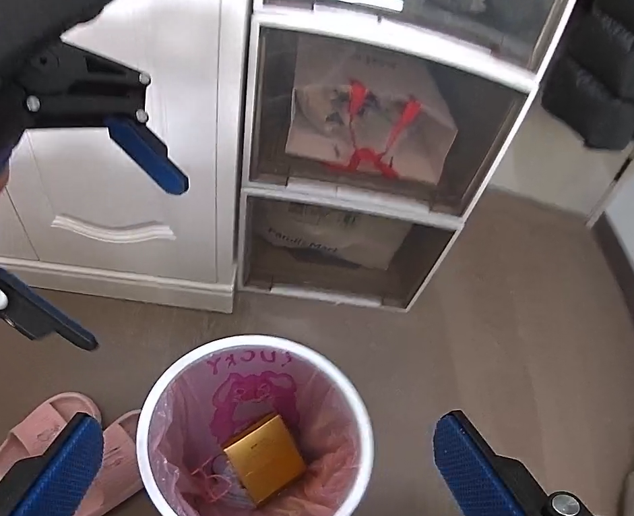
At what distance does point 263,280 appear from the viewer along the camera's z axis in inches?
34.14

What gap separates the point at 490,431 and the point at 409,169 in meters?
0.542

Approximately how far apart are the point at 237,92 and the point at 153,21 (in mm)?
134

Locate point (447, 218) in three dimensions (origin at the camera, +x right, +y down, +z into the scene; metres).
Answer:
(0.224, -0.071, 0.683)

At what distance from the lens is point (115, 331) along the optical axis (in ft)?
2.434

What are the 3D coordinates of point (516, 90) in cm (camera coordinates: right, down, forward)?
(28.0, -23.6, 49.5)

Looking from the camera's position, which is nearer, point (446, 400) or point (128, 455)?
point (128, 455)

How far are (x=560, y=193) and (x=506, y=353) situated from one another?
2.297ft

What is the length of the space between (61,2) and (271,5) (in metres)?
0.398

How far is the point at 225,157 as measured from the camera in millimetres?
543

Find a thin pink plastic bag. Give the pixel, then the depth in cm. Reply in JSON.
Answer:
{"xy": [331, 459], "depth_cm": 48.0}

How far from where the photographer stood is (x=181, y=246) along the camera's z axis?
0.681 m

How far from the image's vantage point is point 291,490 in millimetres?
519

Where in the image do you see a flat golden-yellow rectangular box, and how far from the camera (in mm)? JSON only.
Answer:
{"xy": [265, 465], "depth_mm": 528}

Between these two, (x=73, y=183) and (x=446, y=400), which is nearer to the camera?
(x=73, y=183)

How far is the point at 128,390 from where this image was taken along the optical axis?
0.670 meters

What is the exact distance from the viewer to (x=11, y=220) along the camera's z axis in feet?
2.019

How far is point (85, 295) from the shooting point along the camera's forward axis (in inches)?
30.62

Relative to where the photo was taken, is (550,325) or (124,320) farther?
(550,325)
